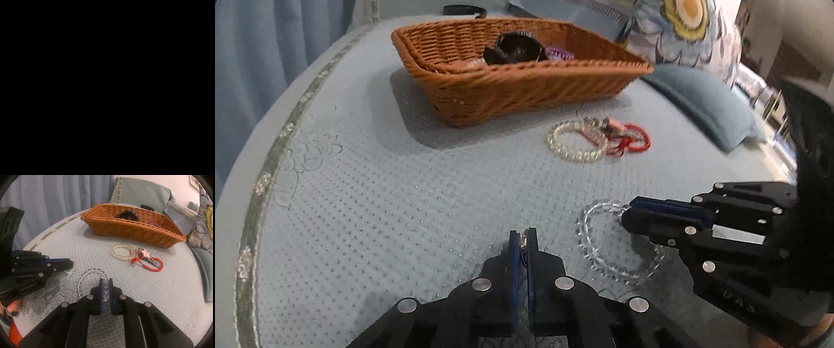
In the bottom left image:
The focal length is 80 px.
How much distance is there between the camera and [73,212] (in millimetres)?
582

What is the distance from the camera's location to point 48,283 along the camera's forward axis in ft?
0.408

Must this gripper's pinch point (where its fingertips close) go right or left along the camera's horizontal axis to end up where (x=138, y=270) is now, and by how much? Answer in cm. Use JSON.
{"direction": "right", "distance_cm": 5.9}

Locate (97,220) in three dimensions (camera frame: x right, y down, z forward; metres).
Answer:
(-0.018, -0.086, 0.157)

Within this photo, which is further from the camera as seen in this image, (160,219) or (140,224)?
(160,219)

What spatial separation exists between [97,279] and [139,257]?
0.093m

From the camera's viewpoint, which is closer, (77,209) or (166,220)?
(166,220)

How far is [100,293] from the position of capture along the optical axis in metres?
0.085

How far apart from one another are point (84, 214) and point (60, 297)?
7.66 inches

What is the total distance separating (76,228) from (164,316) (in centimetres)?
31.7

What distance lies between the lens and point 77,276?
0.136m

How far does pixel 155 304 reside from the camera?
98 millimetres

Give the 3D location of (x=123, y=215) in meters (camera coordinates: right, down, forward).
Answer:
(0.051, -0.137, 0.212)

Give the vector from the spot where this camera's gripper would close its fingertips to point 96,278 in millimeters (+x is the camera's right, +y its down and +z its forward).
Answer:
(-16, -9, 4)

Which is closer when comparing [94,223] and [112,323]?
[112,323]

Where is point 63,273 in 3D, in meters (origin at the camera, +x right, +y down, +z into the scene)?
(-0.080, 0.022, 0.140)

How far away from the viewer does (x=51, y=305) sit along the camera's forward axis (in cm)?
9.9

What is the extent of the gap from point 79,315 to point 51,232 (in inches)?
13.50

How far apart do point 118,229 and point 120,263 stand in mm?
83

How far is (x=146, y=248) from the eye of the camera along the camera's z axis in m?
0.184

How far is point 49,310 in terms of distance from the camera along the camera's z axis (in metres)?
0.092

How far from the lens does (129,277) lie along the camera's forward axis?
133mm

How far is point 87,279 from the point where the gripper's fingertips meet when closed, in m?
0.032

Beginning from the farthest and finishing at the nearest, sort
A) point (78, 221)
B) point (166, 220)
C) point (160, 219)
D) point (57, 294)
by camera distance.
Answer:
point (78, 221)
point (160, 219)
point (166, 220)
point (57, 294)

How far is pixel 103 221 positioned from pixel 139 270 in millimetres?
120

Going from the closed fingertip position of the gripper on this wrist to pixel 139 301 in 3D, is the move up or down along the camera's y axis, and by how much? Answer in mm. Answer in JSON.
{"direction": "down", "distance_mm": 23}

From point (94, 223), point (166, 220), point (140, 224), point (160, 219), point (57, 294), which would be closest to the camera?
point (57, 294)
